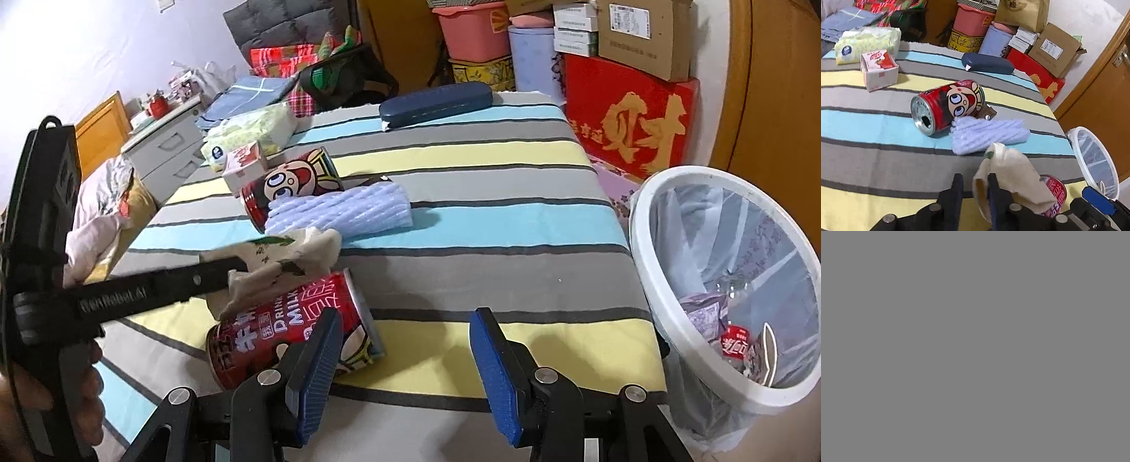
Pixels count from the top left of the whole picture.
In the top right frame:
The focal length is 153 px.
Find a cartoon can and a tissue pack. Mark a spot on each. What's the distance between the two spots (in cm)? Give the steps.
Cartoon can: at (949, 106), depth: about 15.6 cm
Tissue pack: at (867, 44), depth: about 18.0 cm
Gap across the image: about 21.5 cm
Depth gap = 18.0 - 15.6 = 2.4 cm
Total distance = sqrt(gap across the image^2 + depth gap^2) = sqrt(21.5^2 + 2.4^2) = 21.6 cm
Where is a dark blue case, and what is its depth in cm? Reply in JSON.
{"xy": [987, 64], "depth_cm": 32.0}
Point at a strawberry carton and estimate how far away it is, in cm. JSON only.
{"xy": [879, 71], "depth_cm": 16.5}
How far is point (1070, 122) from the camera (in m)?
0.958
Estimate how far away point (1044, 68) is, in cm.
76.8
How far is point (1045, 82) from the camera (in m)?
0.813
